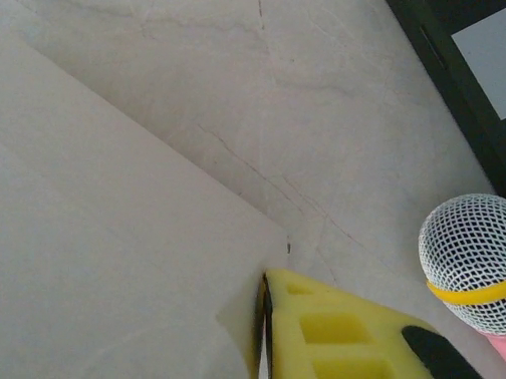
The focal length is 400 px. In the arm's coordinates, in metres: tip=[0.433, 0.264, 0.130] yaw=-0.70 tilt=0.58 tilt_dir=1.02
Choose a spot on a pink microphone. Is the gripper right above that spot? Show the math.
Pink microphone: at (494, 274)
Where the gripper would land: (273, 234)
Gap right in the picture ≈ 0.083 m
Gap up in the picture ≈ -0.009 m
Picture right, in the arm's axes = (cos(yaw), sin(yaw)) = (cos(-0.70), sin(-0.70)) = (0.765, -0.644)
Picture up, in the arm's axes = (-sin(yaw), cos(yaw)) = (0.644, 0.765)
Move = gap right · picture right + gap up · picture up = 0.083 · (0.765, -0.644) + (-0.009) · (0.644, 0.765) = (0.058, -0.060) m
New position = tip + move = (0.433, 0.264) + (0.058, -0.060) = (0.491, 0.204) m
Distance to move = √(0.058² + (-0.060)²) = 0.083 m
Lined up (within 0.02 m)? 0.083 ≥ 0.02, so no
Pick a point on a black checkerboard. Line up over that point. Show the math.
Black checkerboard: at (492, 18)
Where the gripper would land: (273, 234)
Gap right in the picture ≈ 0.093 m
Gap up in the picture ≈ 0.091 m
Picture right, in the arm's axes = (cos(yaw), sin(yaw)) = (cos(-0.70), sin(-0.70)) = (0.765, -0.644)
Picture up, in the arm's axes = (-sin(yaw), cos(yaw)) = (0.644, 0.765)
Move = gap right · picture right + gap up · picture up = 0.093 · (0.765, -0.644) + 0.091 · (0.644, 0.765) = (0.130, 0.010) m
New position = tip + move = (0.433, 0.264) + (0.130, 0.010) = (0.563, 0.274) m
Distance to move = √(0.130² + 0.010²) = 0.130 m
Already lined up (within 0.02 m)? 0.130 ≥ 0.02, so no
